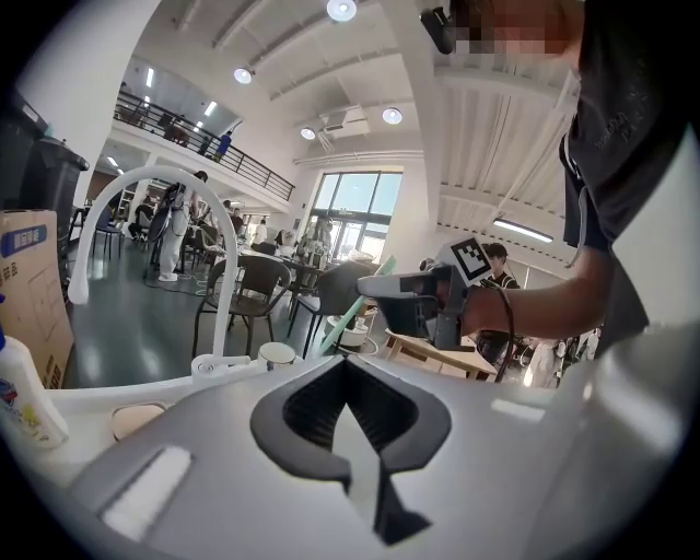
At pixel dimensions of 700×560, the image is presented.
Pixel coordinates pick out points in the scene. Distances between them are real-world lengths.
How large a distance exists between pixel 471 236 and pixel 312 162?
7.48m

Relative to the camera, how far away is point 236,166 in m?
4.30

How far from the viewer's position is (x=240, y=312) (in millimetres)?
775

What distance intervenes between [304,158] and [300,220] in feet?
9.67

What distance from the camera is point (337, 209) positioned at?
18.977 ft

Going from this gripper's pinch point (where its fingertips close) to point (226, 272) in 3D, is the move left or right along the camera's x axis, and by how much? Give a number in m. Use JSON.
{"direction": "left", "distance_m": 0.161}

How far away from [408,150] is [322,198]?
3527mm

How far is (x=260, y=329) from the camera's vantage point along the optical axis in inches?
59.82

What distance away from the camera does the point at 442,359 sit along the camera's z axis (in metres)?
0.94

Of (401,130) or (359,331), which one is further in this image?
(401,130)

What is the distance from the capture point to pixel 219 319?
18.7cm

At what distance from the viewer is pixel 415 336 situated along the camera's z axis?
9.39 inches

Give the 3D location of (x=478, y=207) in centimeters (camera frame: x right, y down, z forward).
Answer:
(254.9, -137.8, 257.9)

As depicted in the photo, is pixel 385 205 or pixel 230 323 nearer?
pixel 230 323

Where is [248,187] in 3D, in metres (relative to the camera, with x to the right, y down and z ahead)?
(-3.398, -3.127, 4.806)

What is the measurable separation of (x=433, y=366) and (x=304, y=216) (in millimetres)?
6020

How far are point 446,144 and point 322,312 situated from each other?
242.6 centimetres

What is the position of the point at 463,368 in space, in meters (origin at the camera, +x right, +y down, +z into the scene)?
(0.753, 0.587, 0.869)

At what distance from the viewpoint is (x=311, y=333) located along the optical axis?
121.1 centimetres

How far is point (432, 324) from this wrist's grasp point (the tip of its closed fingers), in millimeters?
138

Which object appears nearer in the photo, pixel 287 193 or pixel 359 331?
pixel 359 331

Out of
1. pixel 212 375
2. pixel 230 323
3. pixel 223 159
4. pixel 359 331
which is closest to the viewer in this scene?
pixel 212 375

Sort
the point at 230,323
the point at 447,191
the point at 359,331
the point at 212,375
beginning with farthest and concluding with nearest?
1. the point at 447,191
2. the point at 359,331
3. the point at 230,323
4. the point at 212,375

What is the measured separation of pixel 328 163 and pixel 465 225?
17.725 feet

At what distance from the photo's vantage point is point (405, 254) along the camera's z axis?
4.43 m

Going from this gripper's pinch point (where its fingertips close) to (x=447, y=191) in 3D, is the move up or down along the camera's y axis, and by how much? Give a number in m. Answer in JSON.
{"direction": "up", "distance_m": 1.513}

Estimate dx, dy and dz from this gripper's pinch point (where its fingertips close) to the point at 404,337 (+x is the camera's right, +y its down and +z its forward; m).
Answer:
(0.391, 0.366, 0.982)
